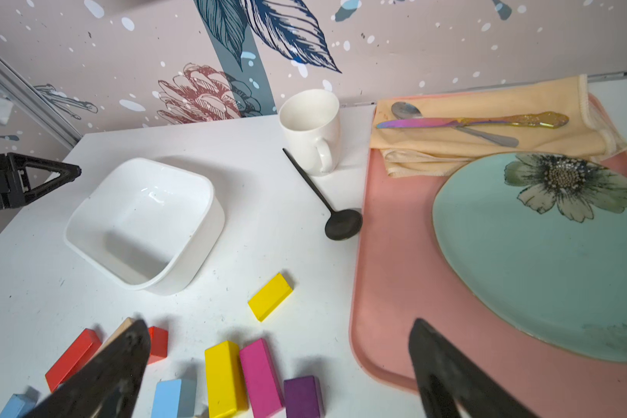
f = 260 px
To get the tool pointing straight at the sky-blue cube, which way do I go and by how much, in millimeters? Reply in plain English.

The gripper is lined up with the sky-blue cube once it moves 106 mm to the left and 204 mm down.

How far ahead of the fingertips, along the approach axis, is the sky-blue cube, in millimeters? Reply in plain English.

Only counting the approach direction, the sky-blue cube is forward of the fingertip plane by 79 mm.

